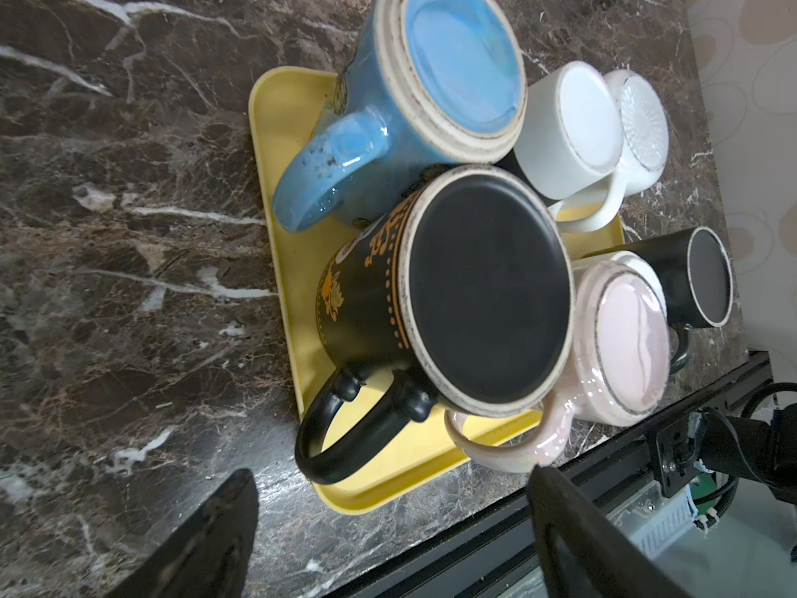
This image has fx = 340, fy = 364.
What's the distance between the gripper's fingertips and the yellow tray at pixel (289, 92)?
22.9 cm
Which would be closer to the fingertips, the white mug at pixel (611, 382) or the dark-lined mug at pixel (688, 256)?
The white mug
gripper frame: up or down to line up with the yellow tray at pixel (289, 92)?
Up
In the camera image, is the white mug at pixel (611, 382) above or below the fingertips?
Above
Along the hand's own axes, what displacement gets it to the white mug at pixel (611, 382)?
Right: 11.1 cm, down: 2.3 cm and forward: 7.0 cm
